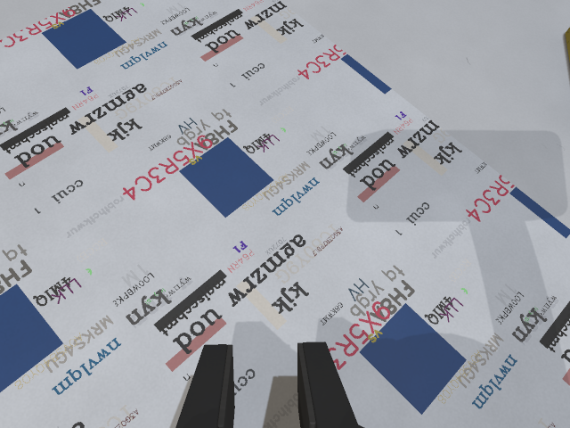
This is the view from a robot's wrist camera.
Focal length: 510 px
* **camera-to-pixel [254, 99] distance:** 20 cm
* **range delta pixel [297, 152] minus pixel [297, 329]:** 3 cm
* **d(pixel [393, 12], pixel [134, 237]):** 16 cm
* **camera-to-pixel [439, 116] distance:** 21 cm
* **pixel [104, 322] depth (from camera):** 15 cm
